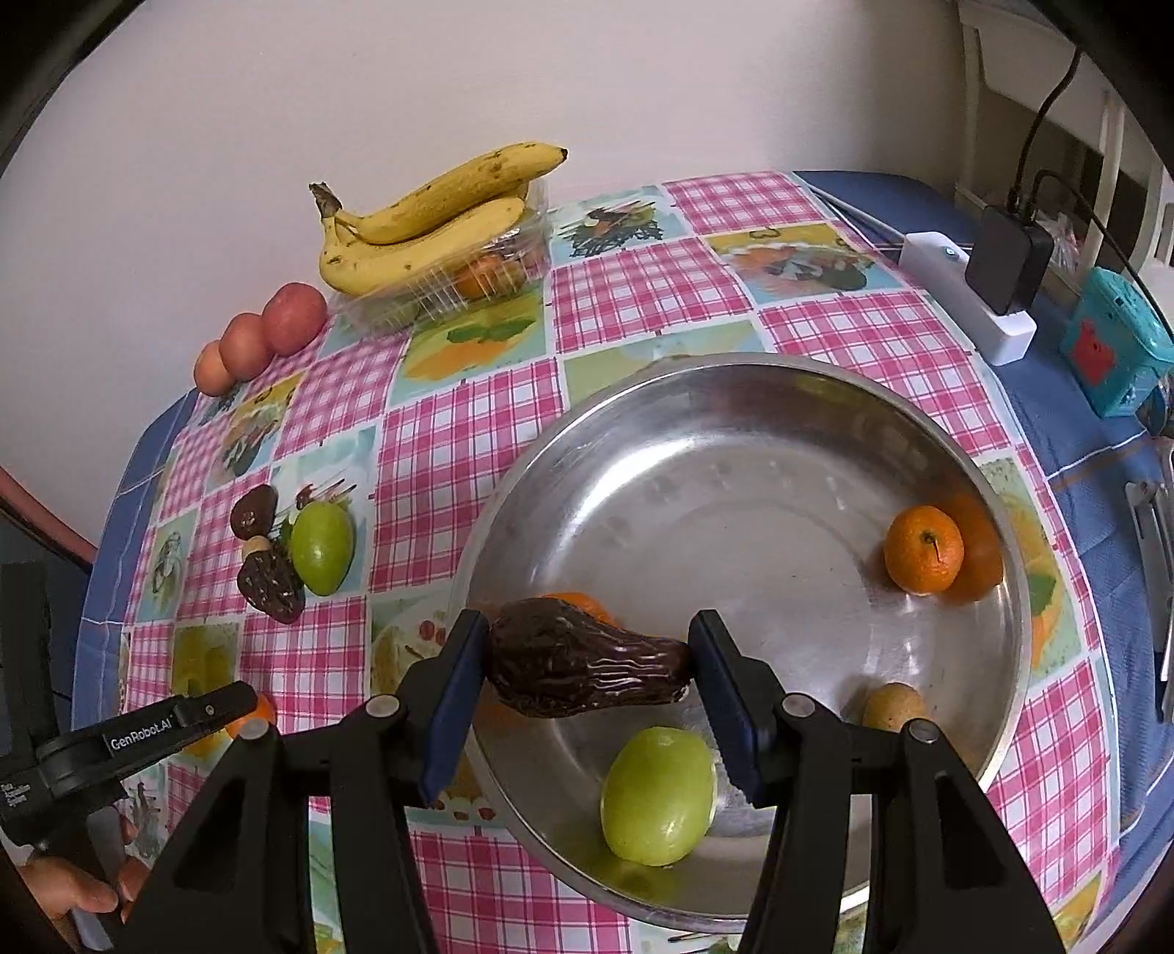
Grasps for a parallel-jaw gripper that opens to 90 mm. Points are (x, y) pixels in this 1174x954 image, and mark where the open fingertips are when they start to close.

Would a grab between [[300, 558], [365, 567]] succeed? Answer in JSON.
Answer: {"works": true}

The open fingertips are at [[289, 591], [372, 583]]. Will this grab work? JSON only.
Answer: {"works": false, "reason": "blocked"}

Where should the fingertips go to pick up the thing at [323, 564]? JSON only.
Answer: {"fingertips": [[318, 628], [346, 491]]}

